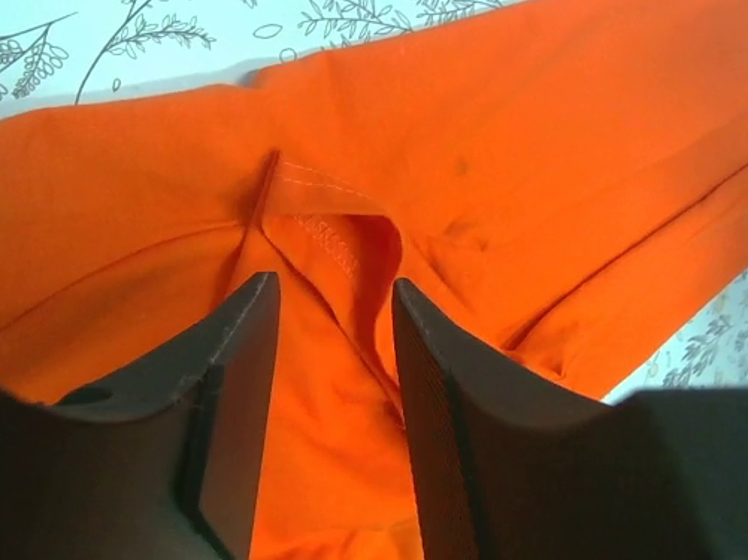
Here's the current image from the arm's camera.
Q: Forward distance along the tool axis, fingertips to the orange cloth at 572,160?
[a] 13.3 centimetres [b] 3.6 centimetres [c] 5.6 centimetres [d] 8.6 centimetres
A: [a]
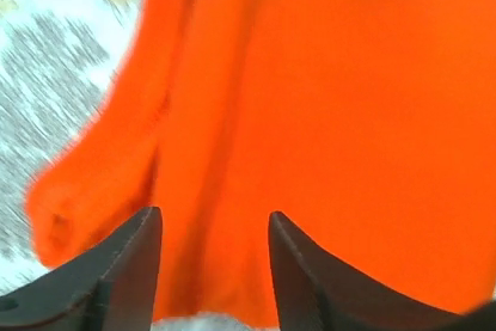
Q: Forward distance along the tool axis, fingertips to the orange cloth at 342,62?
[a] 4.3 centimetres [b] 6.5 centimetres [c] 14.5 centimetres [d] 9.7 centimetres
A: [d]
